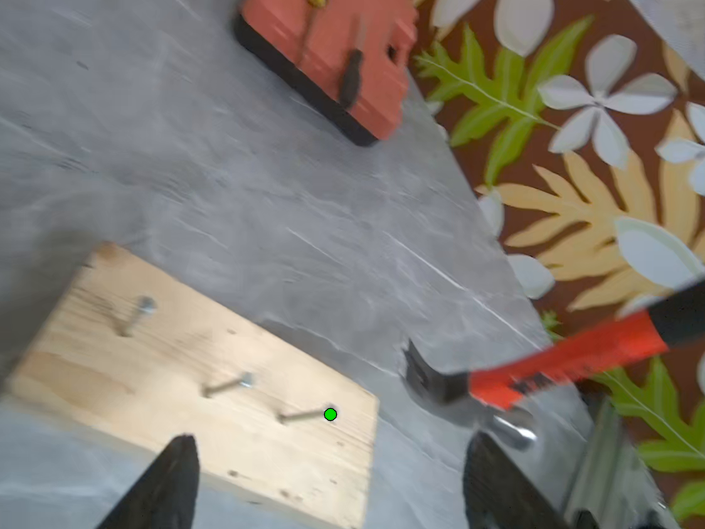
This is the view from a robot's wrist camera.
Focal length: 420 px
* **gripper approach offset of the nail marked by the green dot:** 0.115 m
